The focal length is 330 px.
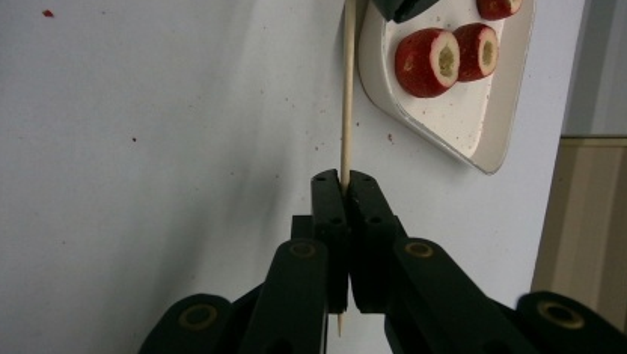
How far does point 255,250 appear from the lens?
11.7 centimetres

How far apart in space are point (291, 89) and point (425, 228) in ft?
0.407

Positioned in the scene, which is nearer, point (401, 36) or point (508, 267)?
point (401, 36)

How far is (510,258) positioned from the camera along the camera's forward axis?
31.0 centimetres

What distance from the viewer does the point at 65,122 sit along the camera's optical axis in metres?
0.077

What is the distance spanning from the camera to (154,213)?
93mm

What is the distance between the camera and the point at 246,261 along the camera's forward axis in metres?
0.115

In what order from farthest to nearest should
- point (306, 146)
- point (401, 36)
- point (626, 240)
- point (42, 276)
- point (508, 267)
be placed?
point (626, 240) > point (508, 267) > point (401, 36) > point (306, 146) > point (42, 276)

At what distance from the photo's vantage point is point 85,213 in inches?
3.21

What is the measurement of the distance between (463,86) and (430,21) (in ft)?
0.170

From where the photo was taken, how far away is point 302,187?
0.128 metres

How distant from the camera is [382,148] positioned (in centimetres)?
16.0

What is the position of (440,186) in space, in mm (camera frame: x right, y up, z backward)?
(79, -6, -203)

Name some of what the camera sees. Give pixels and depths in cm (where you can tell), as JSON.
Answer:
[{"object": "skewer", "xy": [348, 86]}, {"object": "tray", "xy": [463, 109], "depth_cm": 20.6}]

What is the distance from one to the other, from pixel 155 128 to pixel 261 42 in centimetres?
4.6

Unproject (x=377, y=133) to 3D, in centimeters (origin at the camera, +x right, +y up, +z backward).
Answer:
(3.1, 2.1, -15.6)

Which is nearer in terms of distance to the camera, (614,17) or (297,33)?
(297,33)

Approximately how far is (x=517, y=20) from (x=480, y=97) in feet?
0.220
